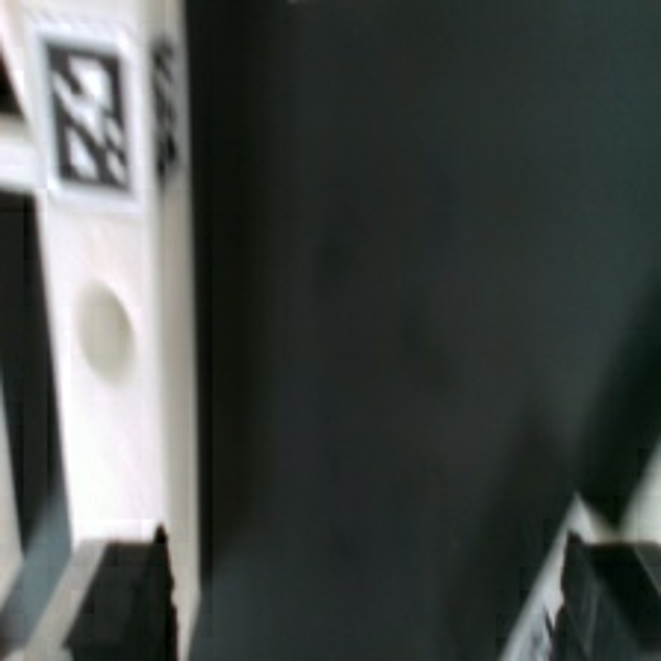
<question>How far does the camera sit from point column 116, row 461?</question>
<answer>~0.137 m</answer>
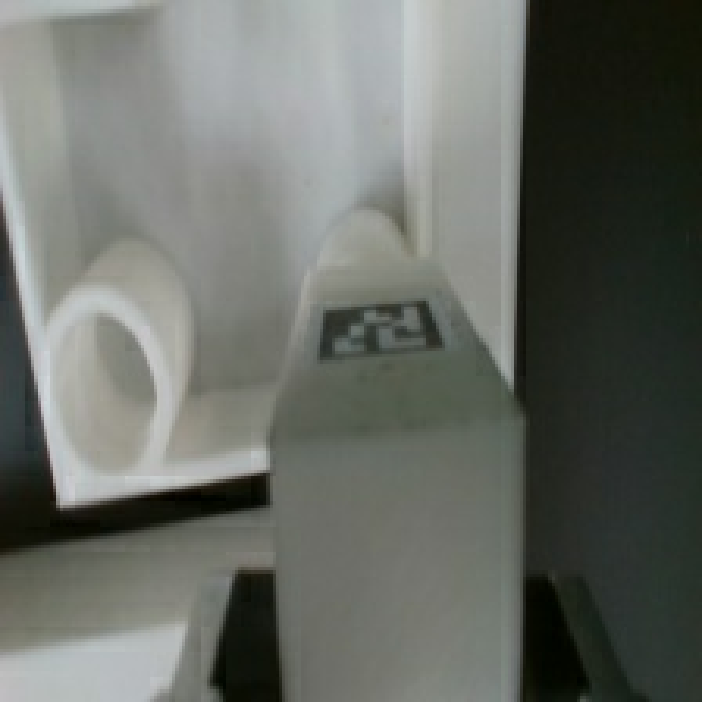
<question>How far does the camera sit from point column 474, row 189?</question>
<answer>~0.121 m</answer>
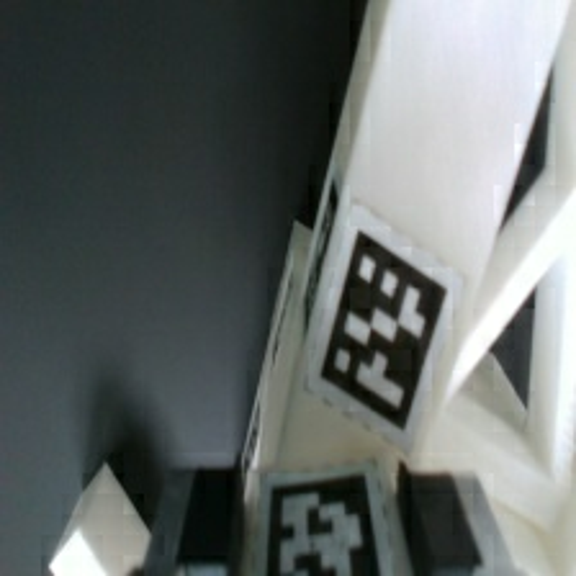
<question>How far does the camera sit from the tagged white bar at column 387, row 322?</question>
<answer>~0.082 m</answer>
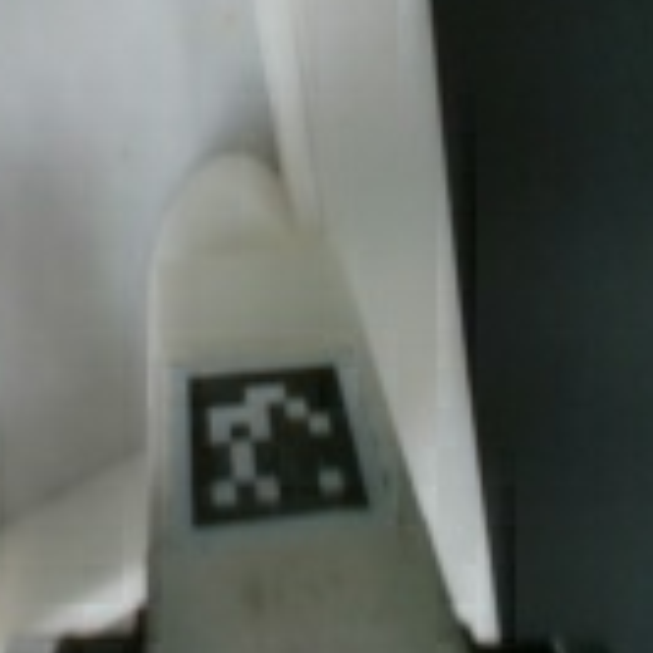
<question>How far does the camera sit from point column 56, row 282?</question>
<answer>~0.146 m</answer>
